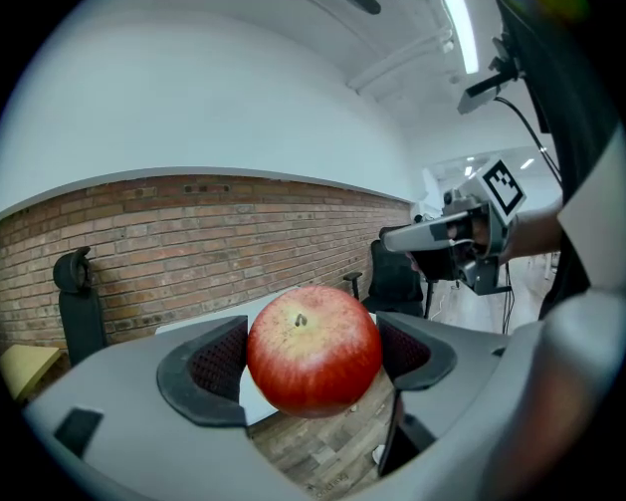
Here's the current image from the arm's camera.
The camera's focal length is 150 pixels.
Operator: Tell me the distance between the camera and the surface at <428, 149>.
A) 2094 millimetres B) 4504 millimetres
Robot: A
Operator: Could you estimate how far the surface at <233, 291> is from the camera?
A) 711 millimetres B) 1043 millimetres
Robot: A
Operator: Which of the surface at <312, 218> and the surface at <238, 297> is at the greater distance from the camera?
A) the surface at <238, 297> B) the surface at <312, 218>
Robot: B
Operator: the surface at <286, 323> vs the surface at <364, 145>, which is further away
A) the surface at <286, 323> B) the surface at <364, 145>
Robot: B
Operator: what is distance of the surface at <237, 254> to the camera
A) 726 millimetres B) 333 millimetres
Robot: A
